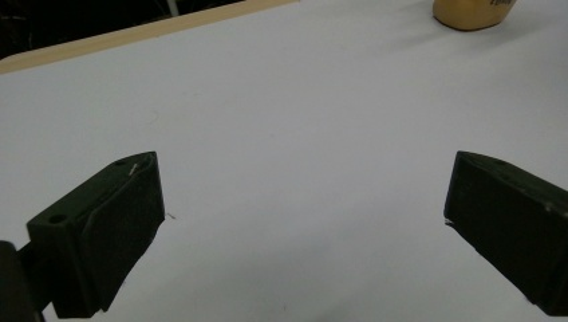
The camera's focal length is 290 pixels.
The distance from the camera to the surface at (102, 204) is 64 mm.
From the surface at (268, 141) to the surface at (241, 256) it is 94 mm.
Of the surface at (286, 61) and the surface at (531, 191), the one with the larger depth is the surface at (286, 61).
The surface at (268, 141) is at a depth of 229 mm.
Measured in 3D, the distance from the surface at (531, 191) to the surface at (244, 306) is 132 mm.
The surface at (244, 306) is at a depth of 149 mm.
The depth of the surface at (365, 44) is 322 mm.
